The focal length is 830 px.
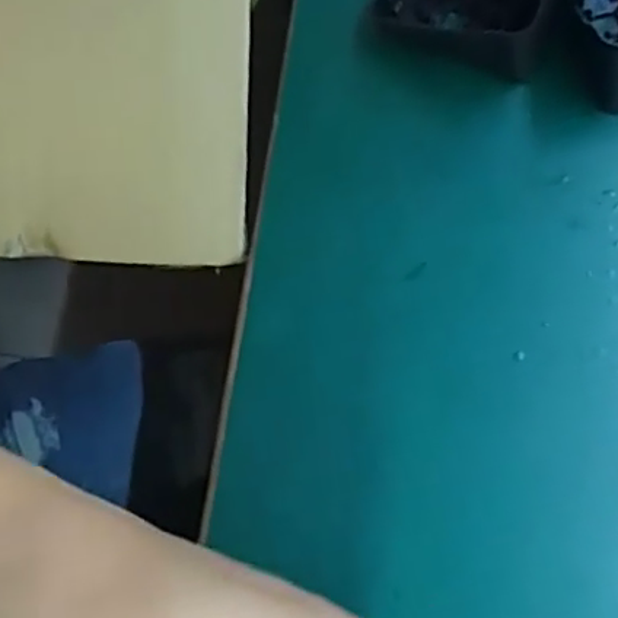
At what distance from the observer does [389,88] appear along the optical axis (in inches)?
12.66

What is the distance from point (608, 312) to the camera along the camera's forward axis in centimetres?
29.5

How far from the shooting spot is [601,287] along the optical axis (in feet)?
0.978

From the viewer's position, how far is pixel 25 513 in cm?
20.1

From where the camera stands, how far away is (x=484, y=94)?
317 millimetres

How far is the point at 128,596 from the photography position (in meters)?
0.181

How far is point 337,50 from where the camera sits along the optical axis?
1.066 ft

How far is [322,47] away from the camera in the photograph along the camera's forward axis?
1.066 ft
